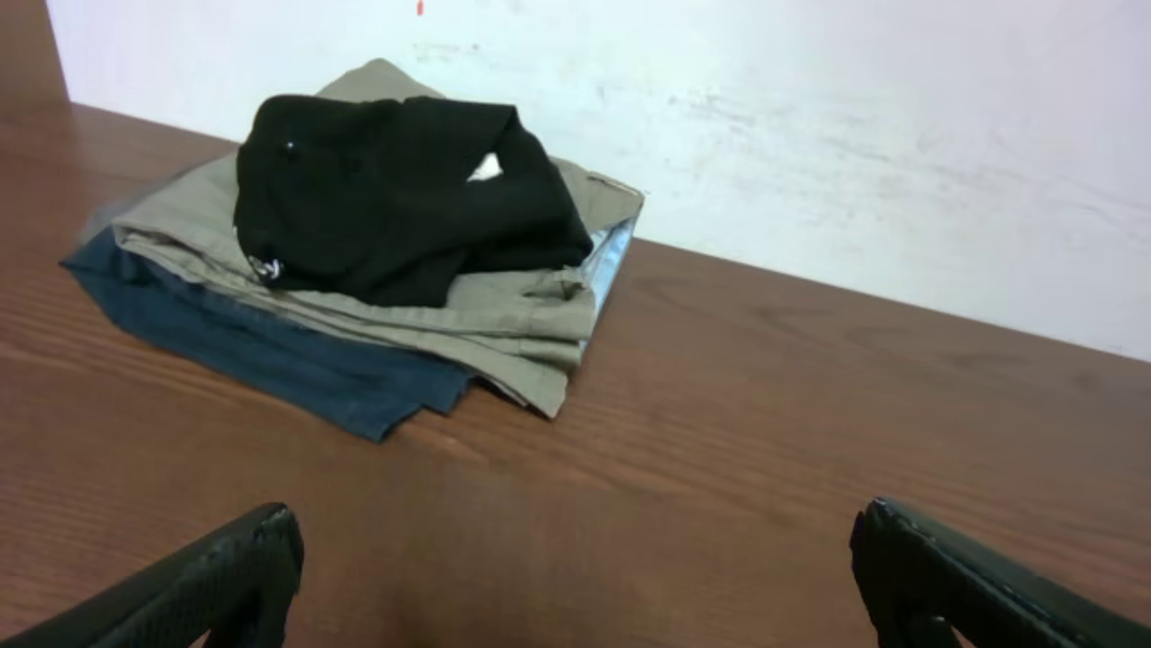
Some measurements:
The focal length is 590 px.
narrower than 40 centimeters, the cloth at <365, 222>?
Answer: yes
Estimate the camera's range to the cloth at <365, 222>. Use a full sentence.
Answer: The cloth at <365, 222> appears at a camera distance of 32.9 centimeters.
